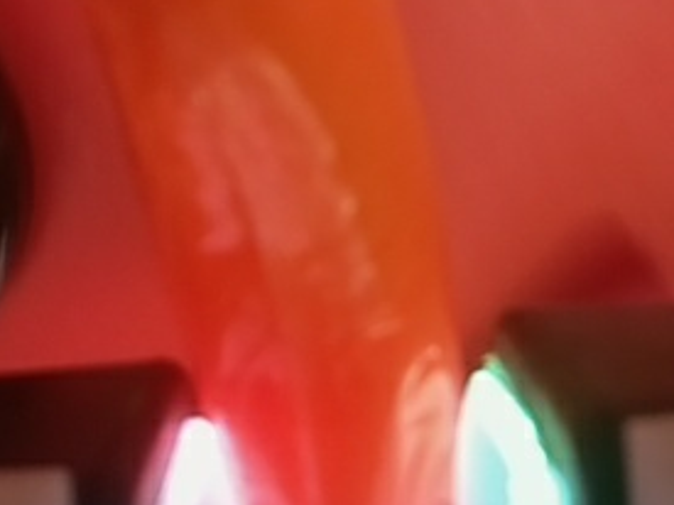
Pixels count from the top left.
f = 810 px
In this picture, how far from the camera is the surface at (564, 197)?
Around 134mm.

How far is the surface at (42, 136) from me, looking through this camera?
Around 124mm.

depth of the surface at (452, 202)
Around 134mm.

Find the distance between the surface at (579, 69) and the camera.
Around 125mm.

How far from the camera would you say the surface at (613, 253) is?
Around 139mm.

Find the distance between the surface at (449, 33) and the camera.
Around 120mm.

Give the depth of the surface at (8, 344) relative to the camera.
Around 140mm.

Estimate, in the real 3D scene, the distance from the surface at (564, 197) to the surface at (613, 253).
Around 14mm.

